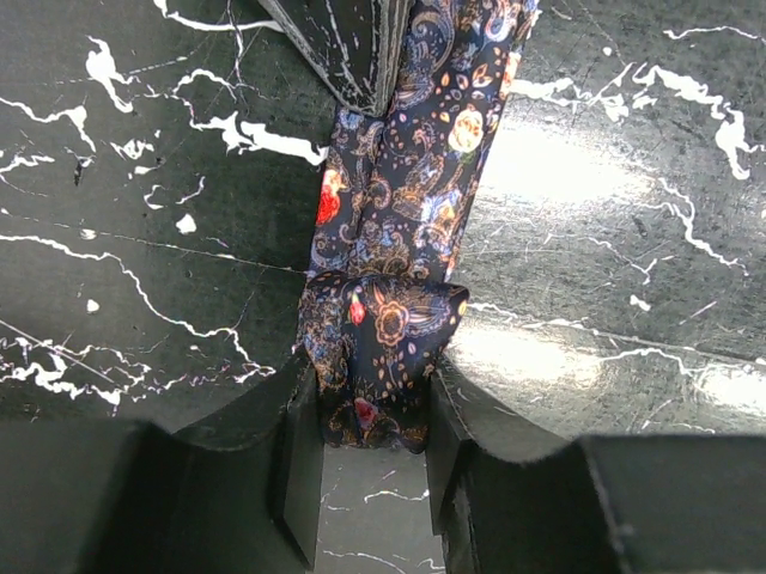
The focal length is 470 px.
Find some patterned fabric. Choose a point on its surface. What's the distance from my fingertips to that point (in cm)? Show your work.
Where the fingertips would meet: pixel (378, 352), depth ≈ 14.9 cm
Patterned fabric: pixel (402, 170), depth ≈ 14.2 cm
Forward = object depth - fingertip depth = 14.2 - 14.9 = -0.7 cm
Right of the fingertips ≈ 0.7 cm
Down from the fingertips ≈ -5.6 cm
Total distance = √(forward² + right² + down²) = √((-0.7)² + 0.7² + (-5.6)²) = 5.7 cm
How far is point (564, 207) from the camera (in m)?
0.162
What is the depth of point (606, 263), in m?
0.167
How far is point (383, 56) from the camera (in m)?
0.124
